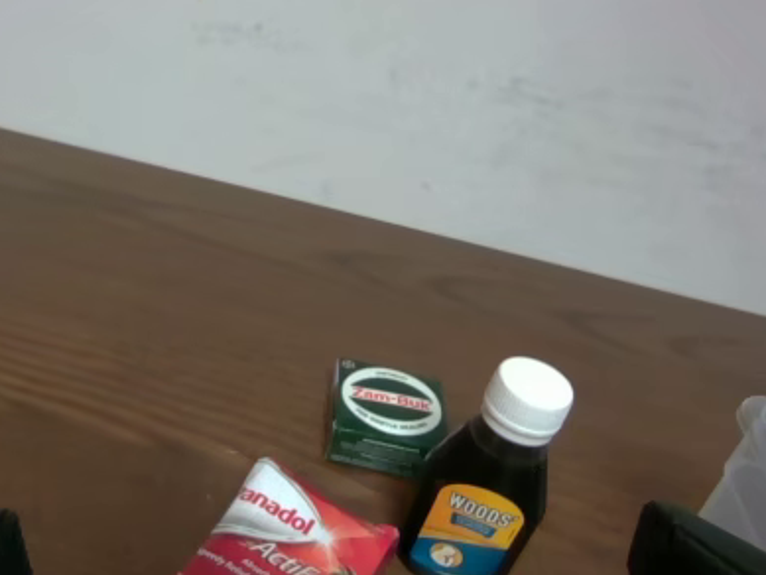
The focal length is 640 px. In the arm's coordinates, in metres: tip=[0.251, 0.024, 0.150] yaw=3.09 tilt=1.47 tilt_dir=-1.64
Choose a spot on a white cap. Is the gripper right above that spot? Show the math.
White cap: at (526, 408)
Spot straight below the gripper: below the picture
Offset right in the picture ≈ 0.091 m
Offset up in the picture ≈ 0.115 m
Picture right, in the arm's axes = (cos(yaw), sin(yaw)) = (cos(3.09), sin(3.09)) = (-0.999, 0.052)
Picture up, in the arm's axes = (-sin(yaw), cos(yaw)) = (-0.052, -0.999)
Move = offset right × picture right + offset up × picture up = 0.091 × (-0.999, 0.052) + 0.115 × (-0.052, -0.999) = (-0.097, -0.110) m
Target = tip + move = (0.251, 0.024) + (-0.097, -0.110) = (0.154, -0.086) m
Distance to move = √((-0.097)² + (-0.110)²) = 0.147 m
Lined up (within 0.02 m)? 0.147 ≥ 0.02, so no
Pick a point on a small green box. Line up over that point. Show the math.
Small green box: at (390, 422)
Spot straight below the gripper: below the picture
Offset right in the picture ≈ 0.071 m
Offset up in the picture ≈ 0.192 m
Picture right, in the arm's axes = (cos(yaw), sin(yaw)) = (cos(3.09), sin(3.09)) = (-0.999, 0.052)
Picture up, in the arm's axes = (-sin(yaw), cos(yaw)) = (-0.052, -0.999)
Move = offset right × picture right + offset up × picture up = 0.071 × (-0.999, 0.052) + 0.192 × (-0.052, -0.999) = (-0.081, -0.188) m
Target = tip + move = (0.251, 0.024) + (-0.081, -0.188) = (0.170, -0.164) m
Distance to move = √((-0.081)² + (-0.188)²) = 0.205 m
Lined up before moving (within 0.02 m)? 0.205 ≥ 0.02, so no
